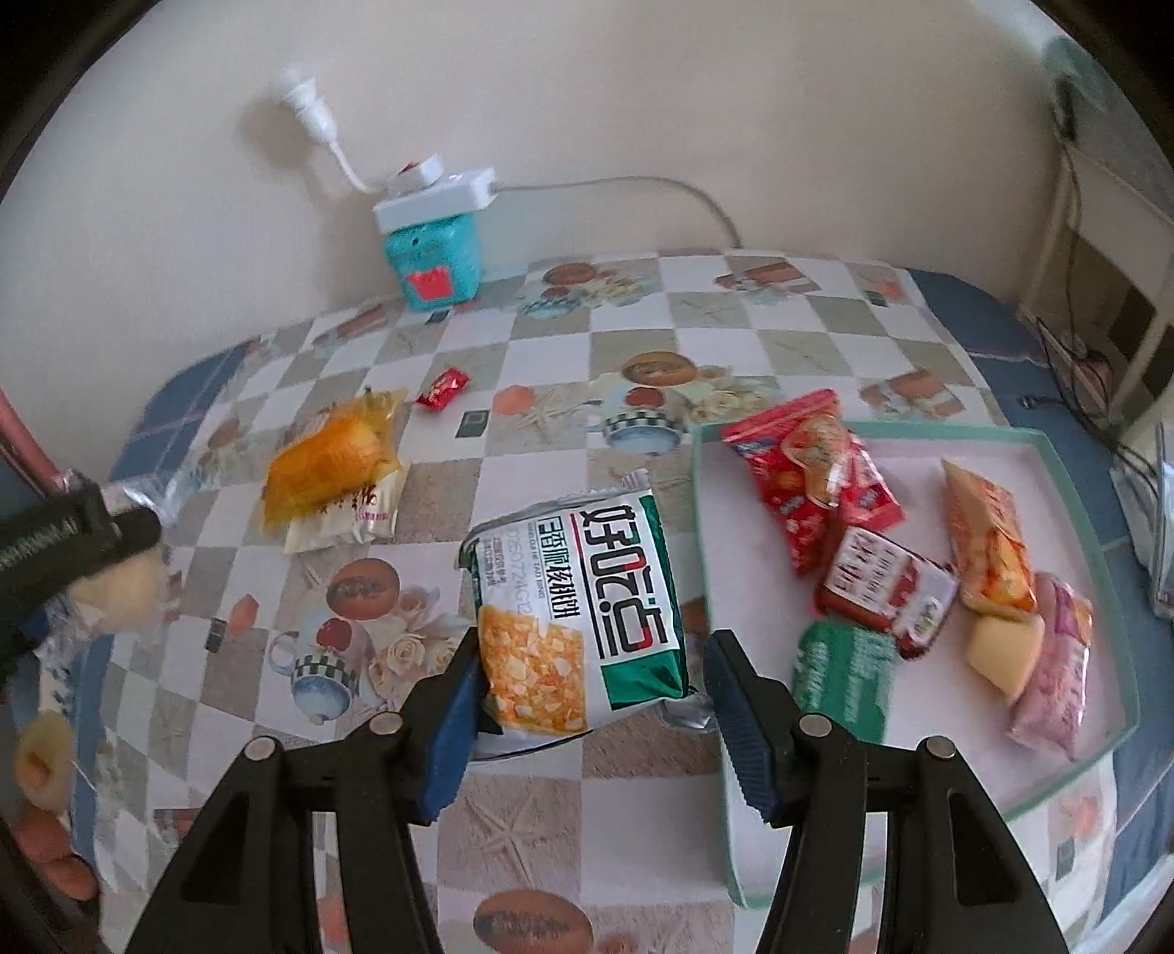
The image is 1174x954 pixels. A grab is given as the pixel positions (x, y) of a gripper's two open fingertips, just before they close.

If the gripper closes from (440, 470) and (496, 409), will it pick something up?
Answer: No

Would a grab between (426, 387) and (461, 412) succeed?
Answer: Yes

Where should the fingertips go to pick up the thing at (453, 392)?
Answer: [[412, 409], [481, 382]]

